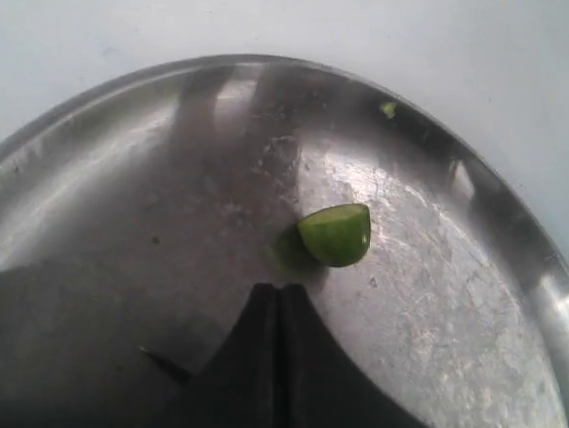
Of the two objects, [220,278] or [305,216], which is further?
[305,216]

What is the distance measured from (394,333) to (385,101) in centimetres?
8.9

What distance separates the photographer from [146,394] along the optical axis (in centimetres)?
11.7

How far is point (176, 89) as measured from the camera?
13.9cm

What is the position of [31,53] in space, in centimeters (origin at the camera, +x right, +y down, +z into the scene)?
(-7.1, -4.5, 13.2)

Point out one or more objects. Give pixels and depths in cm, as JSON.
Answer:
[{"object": "plate", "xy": [431, 301], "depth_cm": 18.3}]

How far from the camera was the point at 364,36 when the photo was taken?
22.5 centimetres

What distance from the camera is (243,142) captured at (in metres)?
0.16

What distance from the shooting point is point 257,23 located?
187 millimetres

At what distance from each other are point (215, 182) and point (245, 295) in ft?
0.12

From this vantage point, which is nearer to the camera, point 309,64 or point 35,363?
point 35,363

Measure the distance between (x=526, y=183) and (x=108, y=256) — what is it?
21.8cm

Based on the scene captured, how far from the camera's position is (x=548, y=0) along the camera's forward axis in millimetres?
377

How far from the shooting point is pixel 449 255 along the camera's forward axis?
0.20 meters

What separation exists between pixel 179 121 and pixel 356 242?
0.07 metres

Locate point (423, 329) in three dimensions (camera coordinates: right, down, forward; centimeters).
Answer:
(4.9, 4.1, 17.6)

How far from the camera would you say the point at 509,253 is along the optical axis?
0.21 meters

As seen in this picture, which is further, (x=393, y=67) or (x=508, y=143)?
(x=508, y=143)
